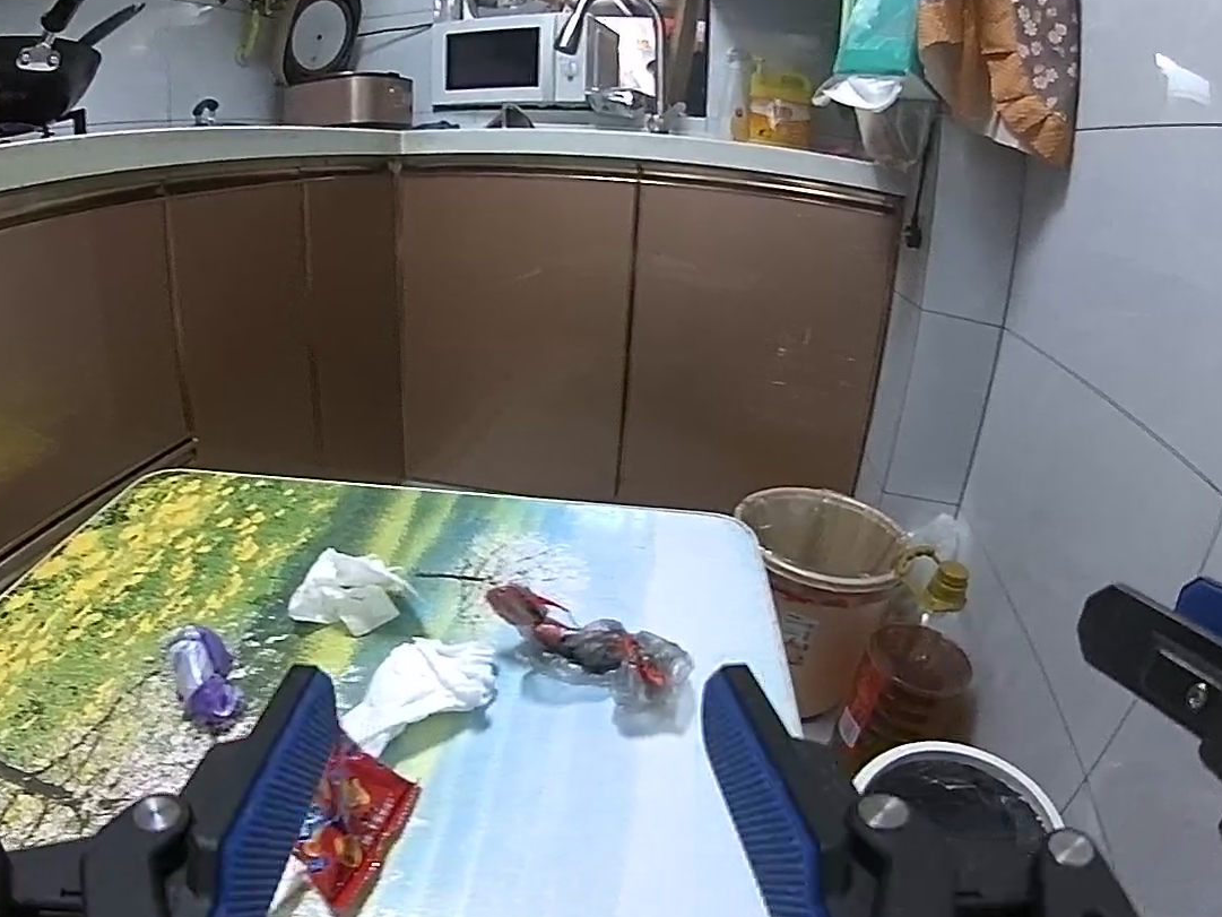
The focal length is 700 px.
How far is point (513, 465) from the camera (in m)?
1.39
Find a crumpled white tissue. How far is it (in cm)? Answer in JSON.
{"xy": [349, 588], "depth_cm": 43.4}
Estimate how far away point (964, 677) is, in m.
0.73
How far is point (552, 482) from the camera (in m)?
1.38
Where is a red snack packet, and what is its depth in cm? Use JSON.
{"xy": [355, 821], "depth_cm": 28.8}
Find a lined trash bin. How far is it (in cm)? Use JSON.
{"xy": [817, 600], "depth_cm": 84.4}
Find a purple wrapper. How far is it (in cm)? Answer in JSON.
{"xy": [202, 680], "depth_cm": 35.5}
